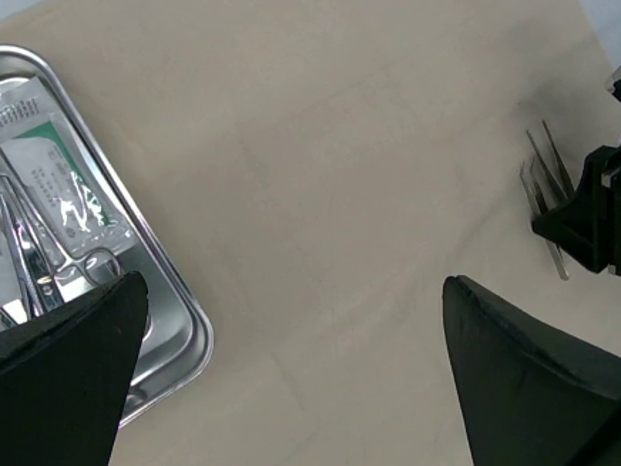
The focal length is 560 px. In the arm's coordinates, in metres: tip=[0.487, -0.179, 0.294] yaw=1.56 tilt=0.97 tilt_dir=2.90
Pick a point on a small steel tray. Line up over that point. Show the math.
Small steel tray: at (177, 349)
Where the gripper would land: (194, 261)
Offset right in the image ≈ -0.011 m
Offset up in the image ≈ -0.060 m
Image right, in the arm's axes = (cos(yaw), sin(yaw)) = (cos(1.56), sin(1.56)) = (0.011, 1.000)
Image up, in the arm's axes = (-sin(yaw), cos(yaw)) = (-1.000, 0.011)
Move = offset right × image right + offset up × image up = -0.011 × (0.011, 1.000) + (-0.060) × (-1.000, 0.011) = (0.060, -0.012) m
New position = tip + move = (0.487, -0.179) + (0.060, -0.012) = (0.547, -0.191) m
Distance to move = √(0.060² + (-0.012)²) = 0.061 m
Lined up already (within 0.02 m)? 0.061 ≥ 0.02, so no
